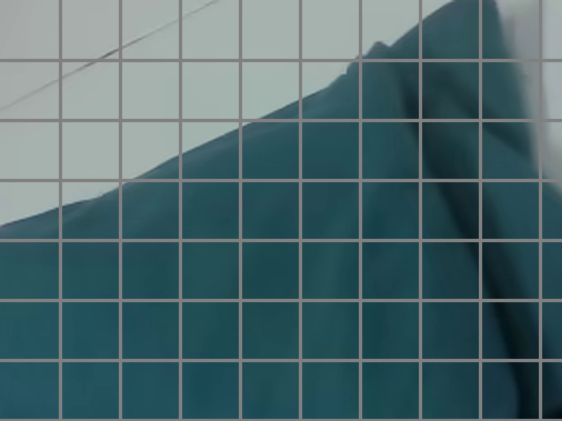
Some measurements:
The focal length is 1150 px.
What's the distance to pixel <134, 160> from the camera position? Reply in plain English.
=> From where the picture was taken, pixel <134, 160> is about 39.4 centimetres away.
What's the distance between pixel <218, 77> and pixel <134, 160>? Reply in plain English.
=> Straight-line distance, pixel <218, 77> to pixel <134, 160>: 4.0 centimetres.
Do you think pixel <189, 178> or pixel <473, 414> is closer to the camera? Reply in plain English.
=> In this photo, of pixel <189, 178> and pixel <473, 414>, the one closer to the camera is pixel <473, 414>.
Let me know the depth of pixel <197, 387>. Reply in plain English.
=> The image puts pixel <197, 387> at a depth of 27.7 centimetres.
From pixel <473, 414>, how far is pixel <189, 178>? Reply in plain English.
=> The real-world distance between pixel <473, 414> and pixel <189, 178> is approximately 11.6 centimetres.
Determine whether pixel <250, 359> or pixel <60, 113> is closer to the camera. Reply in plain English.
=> Between pixel <250, 359> and pixel <60, 113>, the one closer to the camera is pixel <250, 359>.
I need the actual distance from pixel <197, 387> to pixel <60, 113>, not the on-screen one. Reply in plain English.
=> The vector from pixel <197, 387> to pixel <60, 113> has a length of 19.1 centimetres.
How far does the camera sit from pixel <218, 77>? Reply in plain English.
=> The depth of pixel <218, 77> is 39.2 centimetres.
